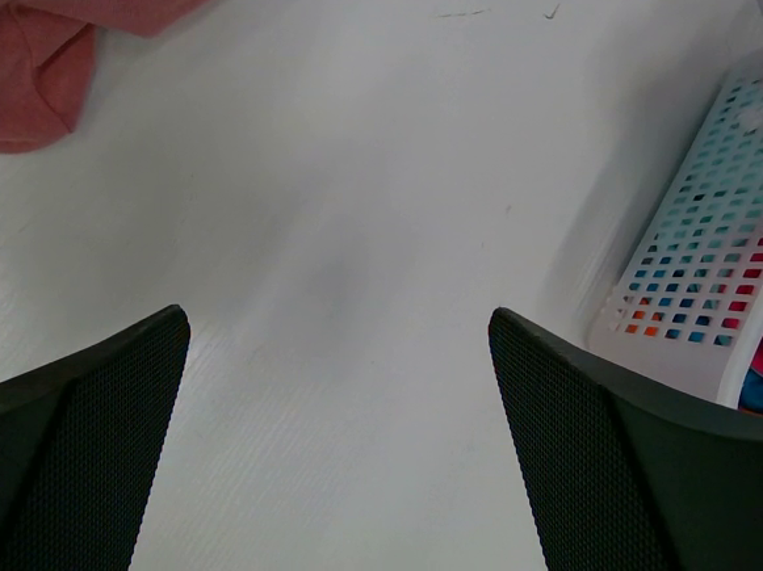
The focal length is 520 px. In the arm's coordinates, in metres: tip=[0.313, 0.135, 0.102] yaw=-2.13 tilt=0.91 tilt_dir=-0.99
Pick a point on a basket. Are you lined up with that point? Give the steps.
Basket: at (679, 320)
Going straight down, the gripper lands at: (241, 282)
Error right in the picture ≈ 0.240 m
Error up in the picture ≈ -0.027 m
Picture right, in the arm's axes = (cos(yaw), sin(yaw)) = (cos(-2.13), sin(-2.13)) = (-0.531, -0.848)
Picture up, in the arm's axes = (-sin(yaw), cos(yaw)) = (0.848, -0.531)
Move = error right × picture right + error up × picture up = 0.240 × (-0.531, -0.848) + (-0.027) × (0.848, -0.531) = (-0.150, -0.189) m
New position = tip + move = (0.313, 0.135) + (-0.150, -0.189) = (0.163, -0.054) m
Distance to move = √((-0.150)² + (-0.189)²) = 0.241 m
Lined up (within 0.02 m)? 0.241 ≥ 0.02, so no
